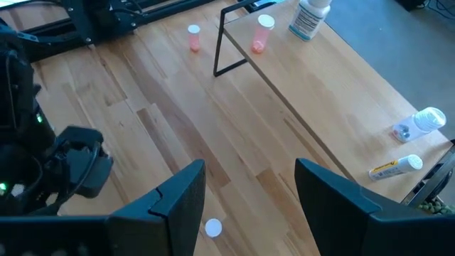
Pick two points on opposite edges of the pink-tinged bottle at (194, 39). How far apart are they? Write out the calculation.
Actual size ≈ 6.4 cm
Edges: (194, 25), (194, 51)
Apparent size = 51 − 25 = 26 px
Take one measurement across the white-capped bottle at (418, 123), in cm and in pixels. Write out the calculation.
Actual size ≈ 3.2 cm
Edges: (414, 114), (424, 134)
Apparent size = √((424 − 414)² + (134 − 114)²) = 22 px
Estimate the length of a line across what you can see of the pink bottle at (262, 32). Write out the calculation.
Actual size ≈ 6.5 cm
Edges: (258, 53), (267, 15)
Apparent size = √((267 − 258)² + (53 − 15)²) = 39 px
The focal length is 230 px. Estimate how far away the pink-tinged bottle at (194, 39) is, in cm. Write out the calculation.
Distance = focal length × actual size / apparent size = 230 × 6.4 / 26 = 56.6 cm
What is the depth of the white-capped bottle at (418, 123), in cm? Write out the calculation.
Distance = focal length × actual size / apparent size = 230 × 3.2 / 22 = 33.5 cm
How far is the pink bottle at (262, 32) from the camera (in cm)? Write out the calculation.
Distance = focal length × actual size / apparent size = 230 × 6.5 / 39 = 38.3 cm
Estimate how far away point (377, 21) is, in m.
2.12
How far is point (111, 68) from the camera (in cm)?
52.0
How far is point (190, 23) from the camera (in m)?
0.61
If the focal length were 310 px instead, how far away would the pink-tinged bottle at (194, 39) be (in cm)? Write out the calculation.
Distance = focal length × actual size / apparent size = 310 × 6.4 / 26 = 76.3 cm
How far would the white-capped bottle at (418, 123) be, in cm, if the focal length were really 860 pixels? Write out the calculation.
Distance = focal length × actual size / apparent size = 860 × 3.2 / 22 = 125.1 cm
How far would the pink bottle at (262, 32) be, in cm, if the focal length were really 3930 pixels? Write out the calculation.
Distance = focal length × actual size / apparent size = 3930 × 6.5 / 39 = 655.0 cm
